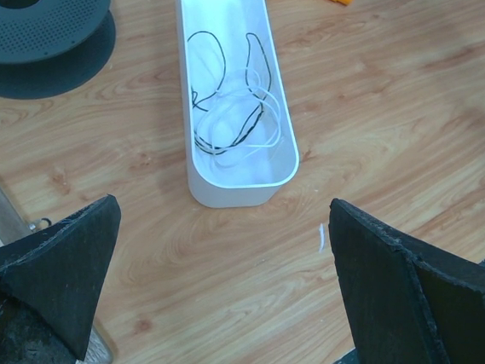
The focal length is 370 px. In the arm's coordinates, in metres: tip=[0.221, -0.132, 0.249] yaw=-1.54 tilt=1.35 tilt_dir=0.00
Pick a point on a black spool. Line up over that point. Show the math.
Black spool: at (12, 9)
Going straight down, the gripper lands at: (187, 288)
Error right in the image ≈ -0.205 m
Error up in the image ≈ 0.265 m
Image right, in the arm's axes = (cos(yaw), sin(yaw)) = (cos(-1.54), sin(-1.54)) = (0.031, -1.000)
Image up, in the arm's axes = (-sin(yaw), cos(yaw)) = (1.000, 0.031)
Move = error right · image right + error up · image up = -0.205 · (0.031, -1.000) + 0.265 · (1.000, 0.031) = (0.259, 0.213) m
New position = tip + move = (0.221, -0.132) + (0.259, 0.213) = (0.480, 0.081) m
Length of the move = √(0.259² + 0.213²) = 0.335 m
Lined up to begin with (within 0.02 m)? 0.335 ≥ 0.02, so no
